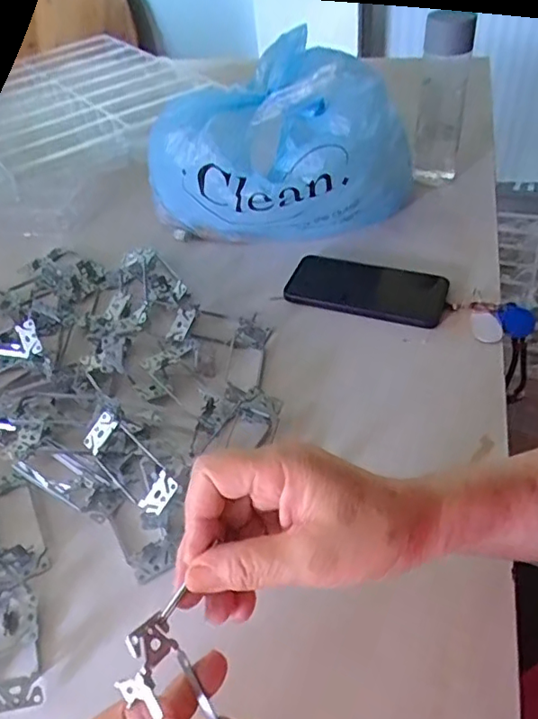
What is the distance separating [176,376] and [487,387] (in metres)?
0.29

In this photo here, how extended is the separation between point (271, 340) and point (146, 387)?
13.6 cm

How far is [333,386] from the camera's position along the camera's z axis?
0.56 meters

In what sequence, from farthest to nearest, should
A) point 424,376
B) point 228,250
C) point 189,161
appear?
point 228,250 → point 189,161 → point 424,376

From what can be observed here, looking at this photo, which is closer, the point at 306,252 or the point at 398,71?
the point at 306,252

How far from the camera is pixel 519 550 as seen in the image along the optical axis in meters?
0.35

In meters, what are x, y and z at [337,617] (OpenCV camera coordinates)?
(0.044, 0.164, 0.361)

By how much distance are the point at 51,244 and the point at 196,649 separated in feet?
2.03

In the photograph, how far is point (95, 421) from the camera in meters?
0.49

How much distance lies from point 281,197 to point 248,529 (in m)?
0.40

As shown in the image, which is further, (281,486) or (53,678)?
(53,678)

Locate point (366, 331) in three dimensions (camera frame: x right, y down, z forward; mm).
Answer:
(101, -29, 584)

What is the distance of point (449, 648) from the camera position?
36.5cm

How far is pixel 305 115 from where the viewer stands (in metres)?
0.63

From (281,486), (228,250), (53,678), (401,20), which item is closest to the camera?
(281,486)

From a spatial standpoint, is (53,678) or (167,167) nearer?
(53,678)

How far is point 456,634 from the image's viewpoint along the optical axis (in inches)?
14.56

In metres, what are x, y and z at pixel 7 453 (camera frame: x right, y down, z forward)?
(-0.217, 0.078, 0.470)

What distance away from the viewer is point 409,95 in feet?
2.63

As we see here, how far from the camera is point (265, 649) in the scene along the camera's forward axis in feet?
1.14

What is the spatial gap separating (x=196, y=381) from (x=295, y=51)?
0.42m

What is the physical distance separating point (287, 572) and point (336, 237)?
0.49 metres

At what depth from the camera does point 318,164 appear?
1.975 ft
